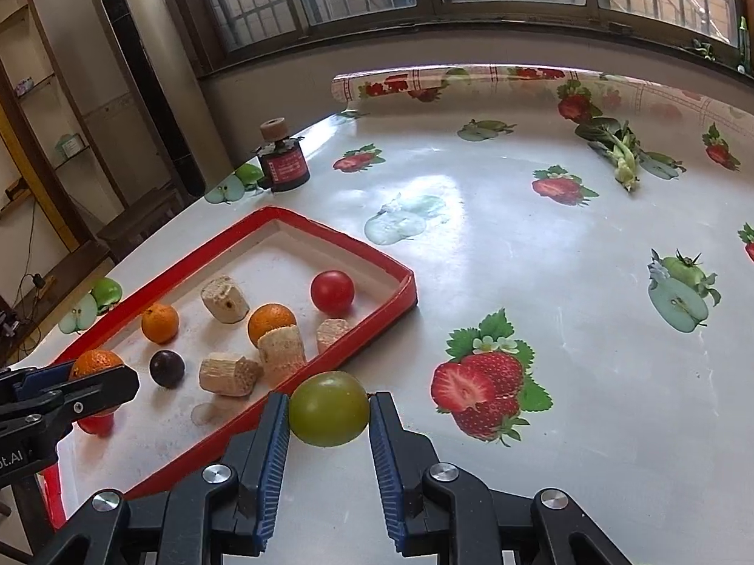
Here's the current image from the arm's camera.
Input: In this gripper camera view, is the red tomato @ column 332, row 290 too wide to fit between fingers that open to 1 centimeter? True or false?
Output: true
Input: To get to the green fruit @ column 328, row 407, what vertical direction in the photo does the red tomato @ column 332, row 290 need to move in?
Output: down
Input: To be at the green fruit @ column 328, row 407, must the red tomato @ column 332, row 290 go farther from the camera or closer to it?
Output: closer
